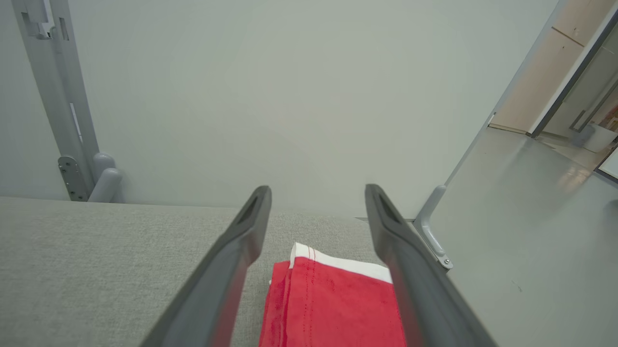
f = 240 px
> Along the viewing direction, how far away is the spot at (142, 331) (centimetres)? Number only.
16.8
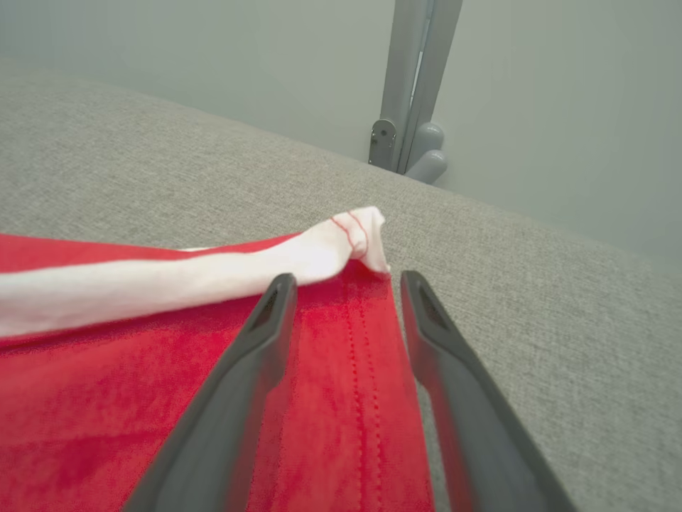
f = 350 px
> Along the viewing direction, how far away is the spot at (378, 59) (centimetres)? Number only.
43.5
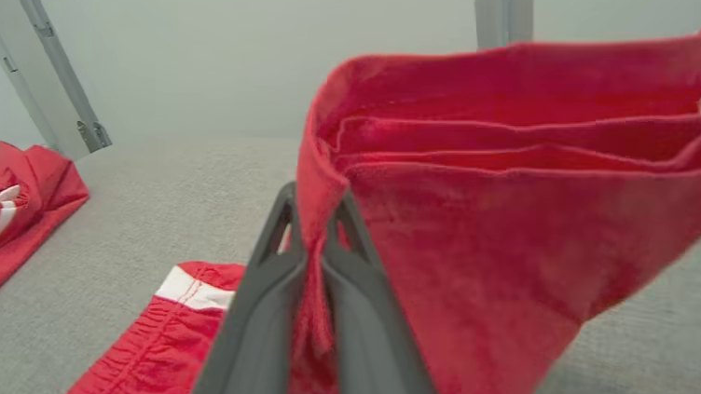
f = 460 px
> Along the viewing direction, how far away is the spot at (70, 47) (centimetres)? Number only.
100.5
